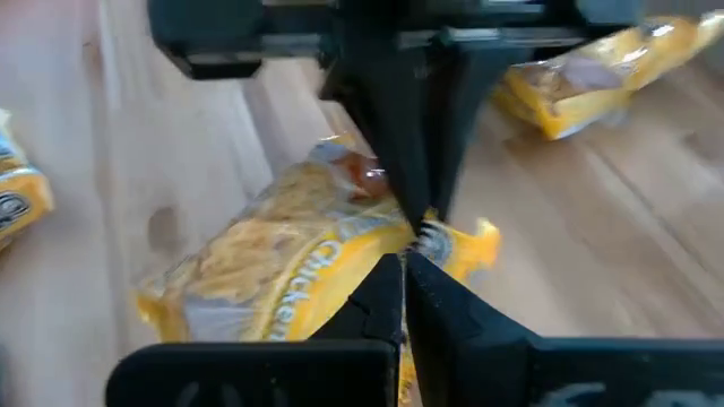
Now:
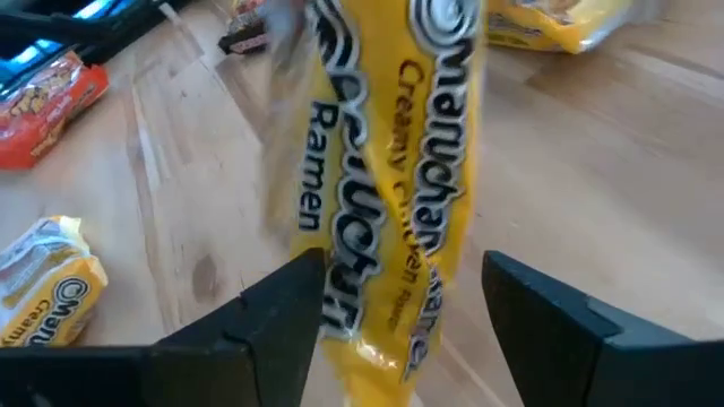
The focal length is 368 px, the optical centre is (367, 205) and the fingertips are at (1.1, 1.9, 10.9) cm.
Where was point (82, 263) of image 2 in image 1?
[28, 182]
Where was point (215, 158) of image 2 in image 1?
[192, 105]
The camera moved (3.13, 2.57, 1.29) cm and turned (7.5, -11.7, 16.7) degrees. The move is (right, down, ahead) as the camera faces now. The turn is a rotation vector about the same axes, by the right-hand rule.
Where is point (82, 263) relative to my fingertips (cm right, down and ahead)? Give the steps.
In image 1: (28, 182)
Lens distortion: small
Without the rotation = (28, 182) rotated by (-7.5, 11.7, -16.7) degrees = (155, 306)
Parallax in x = 155 - 82 = 73 px
Pixels from centre = 155 - 367 = -212 px
Depth = (focal length × move right - pixels from centre × move ahead) / parallax = (368 × 3.13 - (-212) × 1.29) / 73 = (1151.84 - (-273.48)) / 73 = 1425.32 / 73 = 19.5 cm
Right of the camera ≈ -15.4 cm
Down from the camera ≈ 3.1 cm
Offset = (right, down, depth) - fingertips = (-15.4, 3.1, 19.5) - (1.1, 1.9, 10.9) = (-16.5, 1.2, 8.6) cm
Would the fingertips close on that exact spot? no
